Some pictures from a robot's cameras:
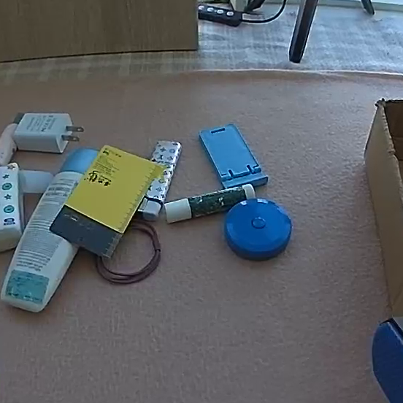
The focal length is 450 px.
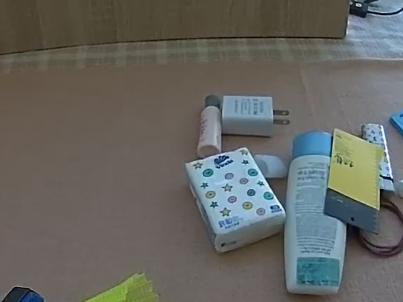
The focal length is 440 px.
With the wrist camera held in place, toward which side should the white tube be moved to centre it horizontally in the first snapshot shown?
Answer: right
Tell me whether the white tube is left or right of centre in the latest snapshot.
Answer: right
